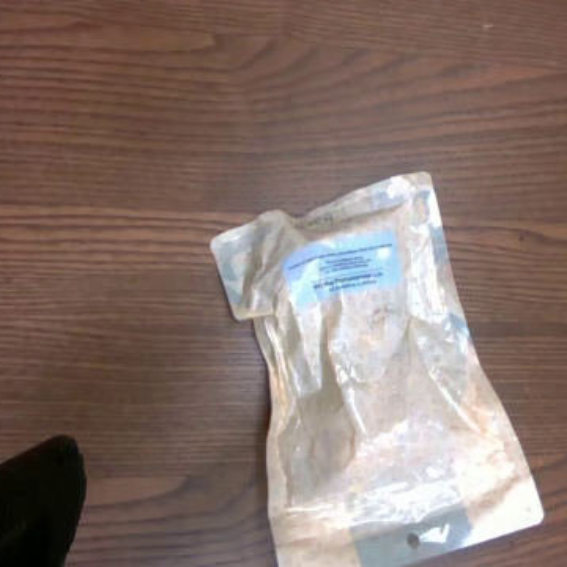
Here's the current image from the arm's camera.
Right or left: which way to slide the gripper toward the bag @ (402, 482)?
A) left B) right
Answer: B
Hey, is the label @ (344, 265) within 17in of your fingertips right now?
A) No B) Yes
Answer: B
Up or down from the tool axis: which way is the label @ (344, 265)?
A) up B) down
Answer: B
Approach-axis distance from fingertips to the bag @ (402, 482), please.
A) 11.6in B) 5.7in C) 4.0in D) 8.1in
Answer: B
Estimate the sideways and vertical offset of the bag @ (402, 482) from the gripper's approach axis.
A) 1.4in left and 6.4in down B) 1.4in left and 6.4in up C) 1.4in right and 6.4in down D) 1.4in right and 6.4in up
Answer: C
